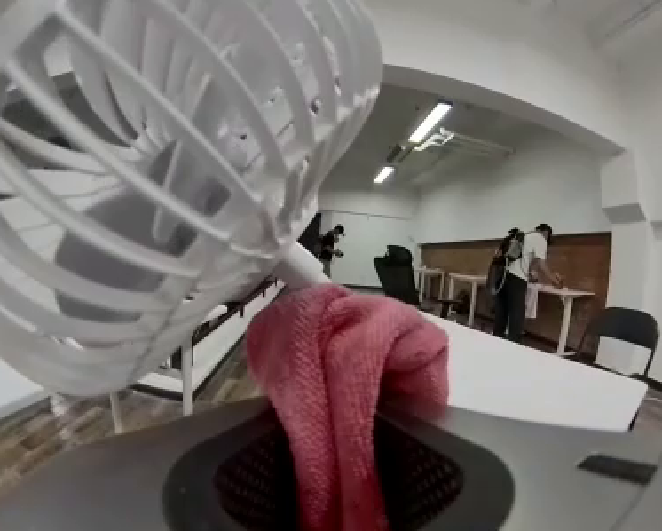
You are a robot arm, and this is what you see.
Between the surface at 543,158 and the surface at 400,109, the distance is 2.27m.
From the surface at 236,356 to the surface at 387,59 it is 2.39m.
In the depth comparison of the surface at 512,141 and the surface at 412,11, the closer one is the surface at 412,11.
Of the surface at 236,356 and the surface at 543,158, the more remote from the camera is the surface at 543,158.
